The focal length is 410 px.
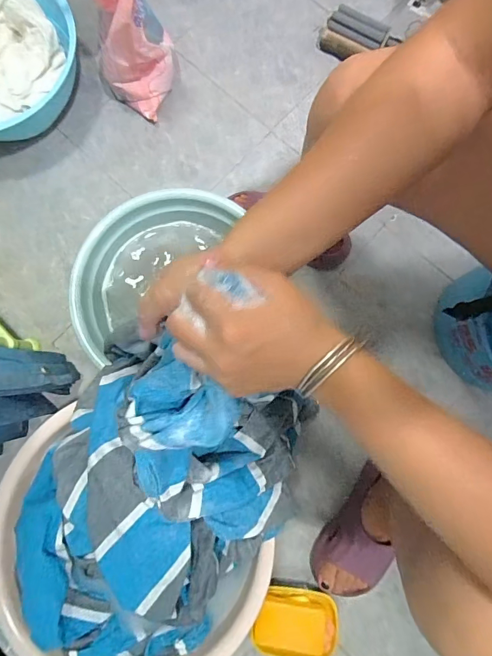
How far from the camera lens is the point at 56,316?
0.767 m

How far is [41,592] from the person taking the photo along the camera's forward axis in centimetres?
56.2

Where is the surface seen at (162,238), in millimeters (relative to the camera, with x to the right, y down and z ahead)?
(-151, -164, 720)

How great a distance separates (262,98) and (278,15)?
215 mm

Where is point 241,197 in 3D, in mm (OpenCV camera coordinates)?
(-8, -254, 762)

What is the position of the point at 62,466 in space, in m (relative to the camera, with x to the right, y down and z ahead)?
(-0.260, 0.192, 0.593)

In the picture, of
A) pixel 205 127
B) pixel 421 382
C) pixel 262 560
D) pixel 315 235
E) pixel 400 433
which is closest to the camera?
pixel 400 433

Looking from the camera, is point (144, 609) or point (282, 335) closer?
point (282, 335)

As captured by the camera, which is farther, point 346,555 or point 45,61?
point 45,61

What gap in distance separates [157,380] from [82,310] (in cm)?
36.6

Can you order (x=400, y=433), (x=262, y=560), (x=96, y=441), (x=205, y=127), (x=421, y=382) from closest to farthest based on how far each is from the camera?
(x=400, y=433), (x=96, y=441), (x=262, y=560), (x=421, y=382), (x=205, y=127)

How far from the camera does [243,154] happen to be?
0.802 metres

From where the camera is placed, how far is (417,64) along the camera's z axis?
0.823 feet

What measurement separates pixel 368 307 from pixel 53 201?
65.3 cm

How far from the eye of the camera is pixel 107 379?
557mm

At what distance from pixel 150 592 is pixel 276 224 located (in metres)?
0.510

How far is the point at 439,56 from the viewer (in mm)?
244

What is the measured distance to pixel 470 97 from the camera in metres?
0.255

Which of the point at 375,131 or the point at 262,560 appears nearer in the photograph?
the point at 375,131

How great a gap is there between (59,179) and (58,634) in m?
0.752

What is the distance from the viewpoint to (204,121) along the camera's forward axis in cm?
81.9

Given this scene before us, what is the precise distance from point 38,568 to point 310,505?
424 millimetres

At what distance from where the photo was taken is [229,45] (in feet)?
2.740
